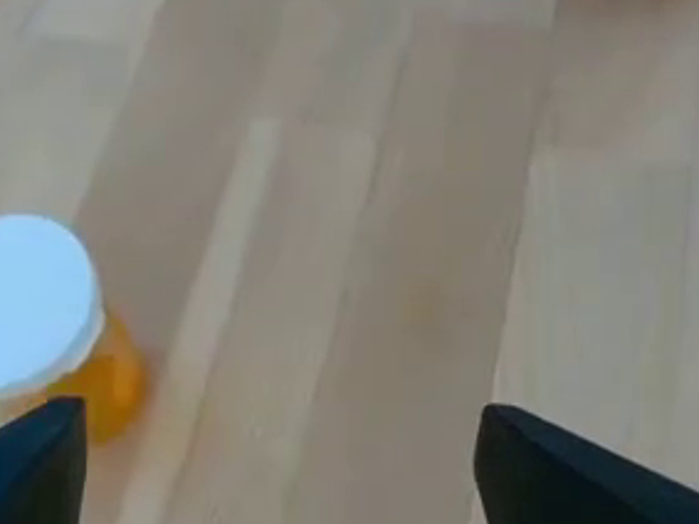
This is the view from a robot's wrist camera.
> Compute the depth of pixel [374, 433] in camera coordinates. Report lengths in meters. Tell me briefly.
The camera is separated from pixel [374, 433] by 0.230 metres.
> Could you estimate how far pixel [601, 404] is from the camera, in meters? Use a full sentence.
The distance from the camera to pixel [601, 404] comes out to 0.235 metres.
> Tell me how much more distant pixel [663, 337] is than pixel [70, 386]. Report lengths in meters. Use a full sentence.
Pixel [663, 337] is farther from the camera than pixel [70, 386] by 0.054 metres.
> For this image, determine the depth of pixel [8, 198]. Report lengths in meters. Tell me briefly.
The z-distance from the camera to pixel [8, 198] is 0.266 metres.
